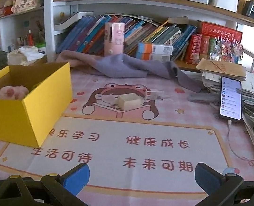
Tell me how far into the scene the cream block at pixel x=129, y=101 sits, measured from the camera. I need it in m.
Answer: 0.459 m.
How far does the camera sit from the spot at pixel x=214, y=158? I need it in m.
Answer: Roughly 0.323 m from the viewpoint.
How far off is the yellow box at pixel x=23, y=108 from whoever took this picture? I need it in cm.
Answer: That's 27.9 cm.
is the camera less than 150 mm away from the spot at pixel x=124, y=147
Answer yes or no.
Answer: No.
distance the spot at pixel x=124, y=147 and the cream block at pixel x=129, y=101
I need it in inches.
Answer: I get 5.8 in.
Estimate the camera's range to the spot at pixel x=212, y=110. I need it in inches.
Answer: The depth is 19.3 in.
